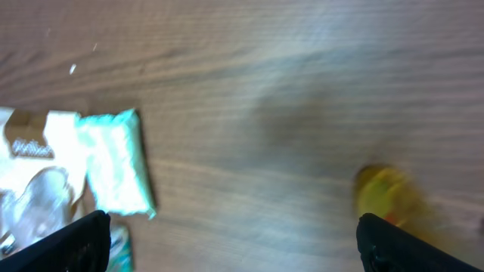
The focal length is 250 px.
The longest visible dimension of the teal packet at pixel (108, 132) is 11.8cm.
